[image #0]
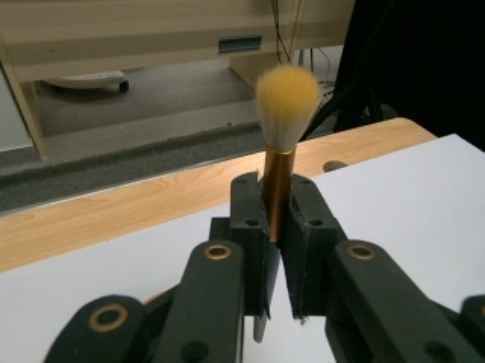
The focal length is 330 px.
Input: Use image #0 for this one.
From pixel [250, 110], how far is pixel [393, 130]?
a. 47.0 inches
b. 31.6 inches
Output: a
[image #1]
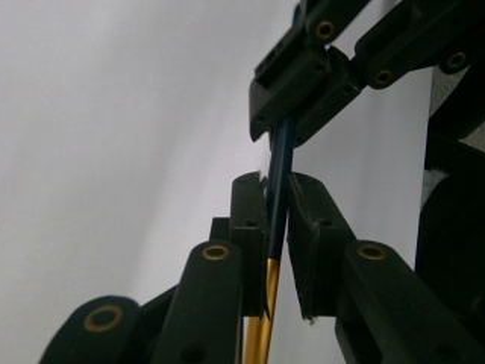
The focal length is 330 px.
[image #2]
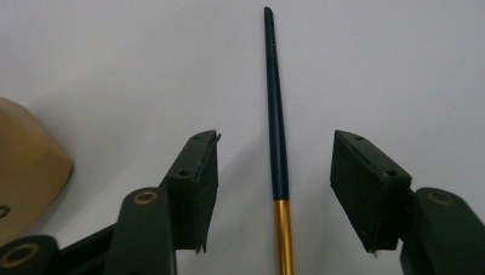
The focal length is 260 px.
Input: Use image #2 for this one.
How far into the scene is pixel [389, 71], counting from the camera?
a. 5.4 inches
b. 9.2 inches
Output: a
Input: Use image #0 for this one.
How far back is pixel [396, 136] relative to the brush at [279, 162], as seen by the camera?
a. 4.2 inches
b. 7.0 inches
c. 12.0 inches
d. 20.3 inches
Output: d
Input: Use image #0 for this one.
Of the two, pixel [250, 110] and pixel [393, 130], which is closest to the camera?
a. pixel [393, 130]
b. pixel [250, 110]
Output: a
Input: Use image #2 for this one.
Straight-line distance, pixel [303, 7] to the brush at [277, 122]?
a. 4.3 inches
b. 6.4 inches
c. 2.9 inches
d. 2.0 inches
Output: c
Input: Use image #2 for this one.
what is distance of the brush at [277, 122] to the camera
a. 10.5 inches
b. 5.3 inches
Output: b
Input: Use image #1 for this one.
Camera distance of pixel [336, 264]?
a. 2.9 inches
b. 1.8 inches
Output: a
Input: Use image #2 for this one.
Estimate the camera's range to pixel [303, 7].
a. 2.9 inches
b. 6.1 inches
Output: b
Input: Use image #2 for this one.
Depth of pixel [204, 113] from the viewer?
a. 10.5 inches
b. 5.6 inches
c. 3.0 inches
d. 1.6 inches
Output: b
